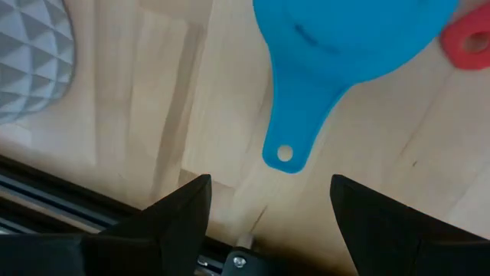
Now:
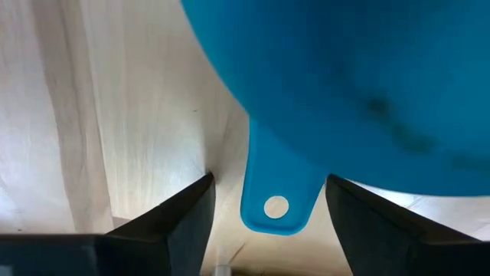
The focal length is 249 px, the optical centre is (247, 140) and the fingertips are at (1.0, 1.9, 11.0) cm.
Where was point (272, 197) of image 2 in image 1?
[283, 146]
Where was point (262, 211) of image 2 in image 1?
[276, 155]
